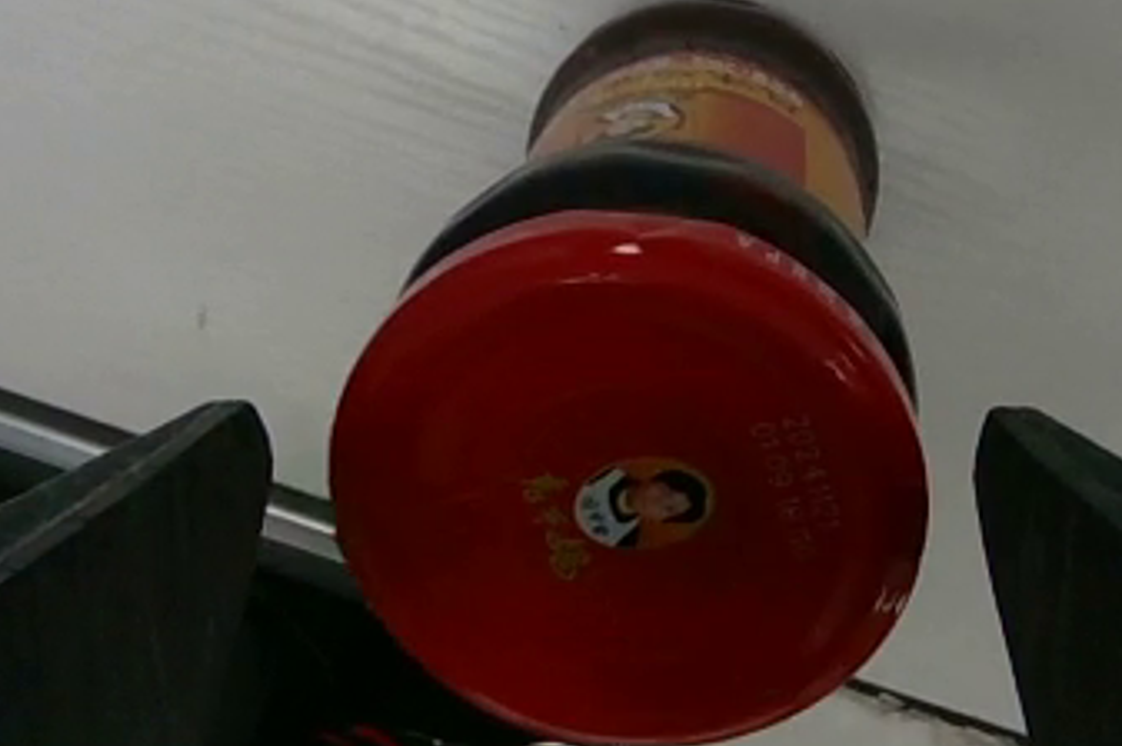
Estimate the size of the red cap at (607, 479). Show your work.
Real span ≈ 6.3 cm
Edges: (331, 479), (923, 479)
Span in pixels = 923 - 331 = 592 px
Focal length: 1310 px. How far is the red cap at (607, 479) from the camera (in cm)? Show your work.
Depth = focal length × real span / span in pixels = 1310 × 6.3 / 592 = 13.9 cm
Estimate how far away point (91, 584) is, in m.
0.105
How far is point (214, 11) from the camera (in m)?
0.259
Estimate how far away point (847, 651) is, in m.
0.143
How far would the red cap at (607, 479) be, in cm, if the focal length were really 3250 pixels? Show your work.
Depth = focal length × real span / span in pixels = 3250 × 6.3 / 592 = 34.6 cm
